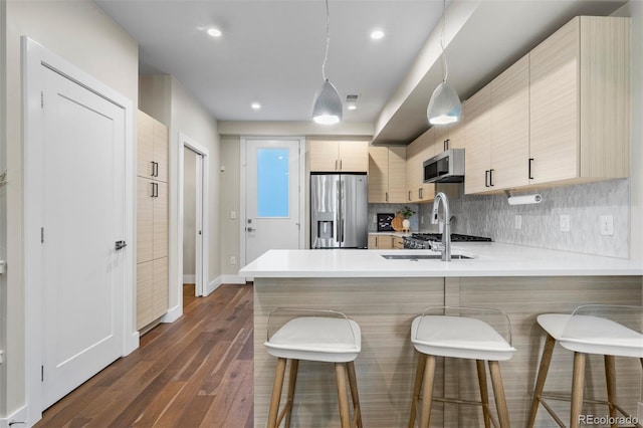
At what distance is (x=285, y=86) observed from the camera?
389cm

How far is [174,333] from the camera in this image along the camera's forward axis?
3.28 metres

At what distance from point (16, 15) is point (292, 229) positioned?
420 cm

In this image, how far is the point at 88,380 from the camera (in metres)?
2.33

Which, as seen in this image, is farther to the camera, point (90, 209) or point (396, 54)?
point (396, 54)

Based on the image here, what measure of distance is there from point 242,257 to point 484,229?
3.70m

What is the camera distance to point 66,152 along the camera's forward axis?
211 centimetres

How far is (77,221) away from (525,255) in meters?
2.88

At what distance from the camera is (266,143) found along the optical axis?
5590 mm

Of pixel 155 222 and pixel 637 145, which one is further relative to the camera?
pixel 155 222

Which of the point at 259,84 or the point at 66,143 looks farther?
the point at 259,84

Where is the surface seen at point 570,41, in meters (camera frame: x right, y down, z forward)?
(1.34, -0.93, 1.81)

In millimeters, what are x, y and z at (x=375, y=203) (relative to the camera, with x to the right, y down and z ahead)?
(848, -166, 5312)

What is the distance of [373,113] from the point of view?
16.0ft

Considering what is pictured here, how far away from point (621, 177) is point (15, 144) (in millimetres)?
3207

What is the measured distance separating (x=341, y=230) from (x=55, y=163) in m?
3.45

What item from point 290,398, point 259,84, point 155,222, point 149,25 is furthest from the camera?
point 259,84

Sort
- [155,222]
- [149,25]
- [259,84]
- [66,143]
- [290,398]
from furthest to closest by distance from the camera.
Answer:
[259,84]
[155,222]
[149,25]
[66,143]
[290,398]

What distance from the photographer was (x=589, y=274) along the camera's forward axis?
152 cm

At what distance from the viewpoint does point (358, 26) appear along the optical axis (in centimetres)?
263

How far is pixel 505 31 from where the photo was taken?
6.91 feet

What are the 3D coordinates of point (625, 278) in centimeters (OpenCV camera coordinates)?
(149, 32, 165)

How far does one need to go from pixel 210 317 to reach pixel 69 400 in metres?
1.71
